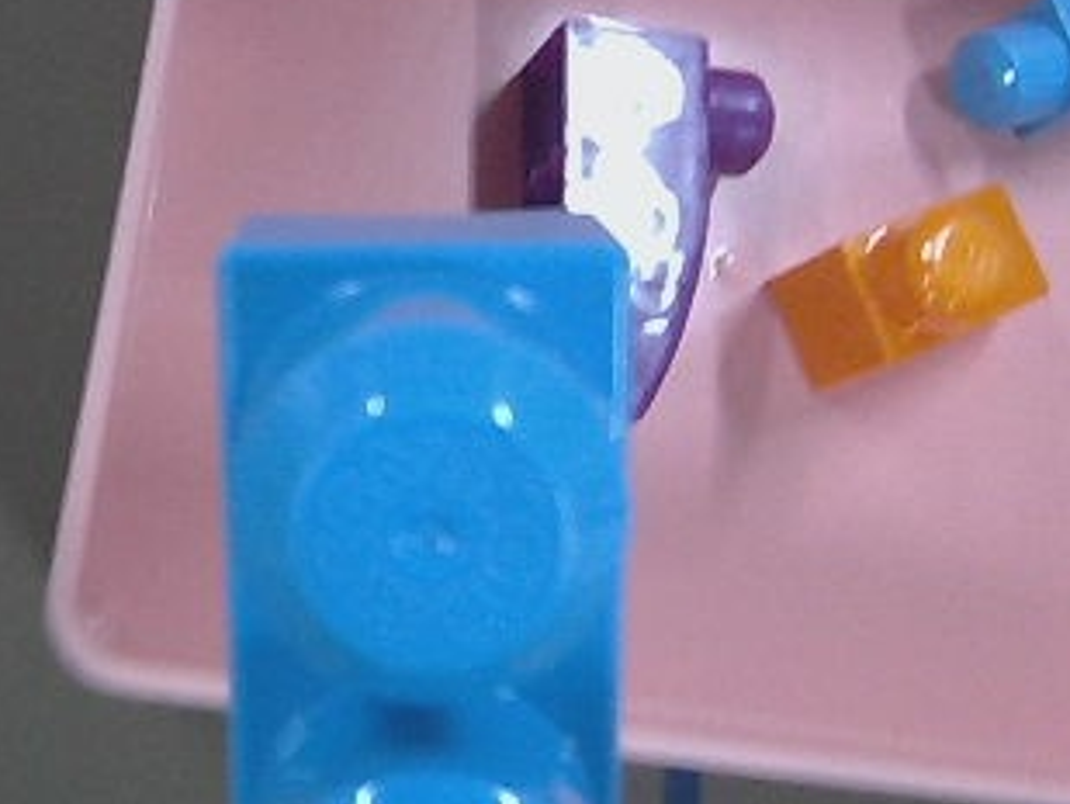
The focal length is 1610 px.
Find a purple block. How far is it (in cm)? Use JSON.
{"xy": [631, 126], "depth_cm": 38.9}
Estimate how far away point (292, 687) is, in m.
0.121
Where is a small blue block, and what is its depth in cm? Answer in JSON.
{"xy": [424, 379], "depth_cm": 11.0}
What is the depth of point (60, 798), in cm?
36.2
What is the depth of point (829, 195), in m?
0.431
